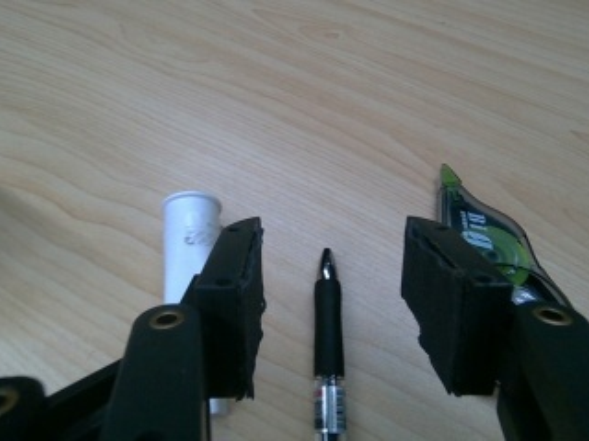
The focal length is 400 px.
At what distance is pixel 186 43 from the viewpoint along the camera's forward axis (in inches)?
10.46

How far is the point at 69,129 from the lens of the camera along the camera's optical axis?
0.228 meters

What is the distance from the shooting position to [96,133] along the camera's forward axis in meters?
0.226

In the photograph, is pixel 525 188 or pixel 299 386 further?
pixel 525 188

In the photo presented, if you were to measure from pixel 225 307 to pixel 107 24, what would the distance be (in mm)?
281

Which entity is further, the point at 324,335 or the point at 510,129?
the point at 510,129

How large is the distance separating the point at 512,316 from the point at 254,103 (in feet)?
0.644

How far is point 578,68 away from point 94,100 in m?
0.298

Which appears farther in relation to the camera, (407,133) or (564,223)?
(407,133)

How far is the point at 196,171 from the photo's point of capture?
210 mm

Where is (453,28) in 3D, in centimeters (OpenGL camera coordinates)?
(10.8, 13.1, -26.9)

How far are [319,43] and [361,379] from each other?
0.209m

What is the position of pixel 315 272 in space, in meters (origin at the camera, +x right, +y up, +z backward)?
(0.010, -0.024, -0.180)

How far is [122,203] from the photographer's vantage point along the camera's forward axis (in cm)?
20.1

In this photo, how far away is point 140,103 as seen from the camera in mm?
237

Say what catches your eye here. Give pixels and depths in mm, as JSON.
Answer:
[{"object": "green correction tape dispenser", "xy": [490, 243], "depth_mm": 169}]

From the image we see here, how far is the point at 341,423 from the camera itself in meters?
0.139

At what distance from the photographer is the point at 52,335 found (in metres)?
0.167
